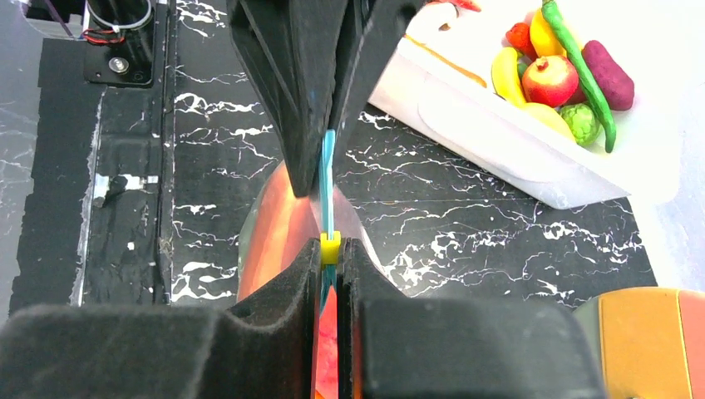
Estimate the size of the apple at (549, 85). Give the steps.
Real span ≈ 6.9 cm
Endpoints: (549, 56), (549, 105)
Span in the image = 105 − 56 = 49 px
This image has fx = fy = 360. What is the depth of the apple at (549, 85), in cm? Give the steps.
Distance = focal length × real span ÷ span in the image = 360 × 6.9 ÷ 49 = 50.7 cm
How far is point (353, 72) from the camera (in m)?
0.128
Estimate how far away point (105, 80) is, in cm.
40.7
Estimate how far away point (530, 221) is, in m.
0.530
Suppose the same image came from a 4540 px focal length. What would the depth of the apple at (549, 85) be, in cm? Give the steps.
Distance = focal length × real span ÷ span in the image = 4540 × 6.9 ÷ 49 = 639.3 cm
